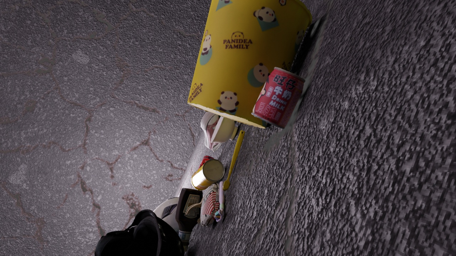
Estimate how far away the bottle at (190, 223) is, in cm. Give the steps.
Opposite edges: (193, 189), (184, 251)
Physical size parallel to the image plane ~ 20.2 cm
Apparent size = sqrt((193 - 184)**2 + (251 - 189)**2) = 63 px
Focal length ~ 330 px
Depth = focal length * physical size / apparent size = 330 * 20.2 / 63 = 105.8 cm
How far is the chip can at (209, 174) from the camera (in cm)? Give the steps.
Opposite edges: (194, 188), (221, 162)
Physical size parallel to the image plane ~ 12.1 cm
Apparent size = sqrt((221 - 194)**2 + (188 - 162)**2) = 37 px
Depth = focal length * physical size / apparent size = 330 * 12.1 / 37 = 107.9 cm
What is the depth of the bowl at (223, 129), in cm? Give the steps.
Opposite edges: (228, 118), (219, 143)
Physical size parallel to the image plane ~ 8.9 cm
Apparent size = sqrt((228 - 219)**2 + (143 - 118)**2) = 27 px
Depth = focal length * physical size / apparent size = 330 * 8.9 / 27 = 108.8 cm
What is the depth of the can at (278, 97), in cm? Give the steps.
Opposite edges: (291, 72), (267, 122)
Physical size parallel to the image plane ~ 9.9 cm
Apparent size = sqrt((291 - 267)**2 + (122 - 72)**2) = 55 px
Depth = focal length * physical size / apparent size = 330 * 9.9 / 55 = 59.4 cm
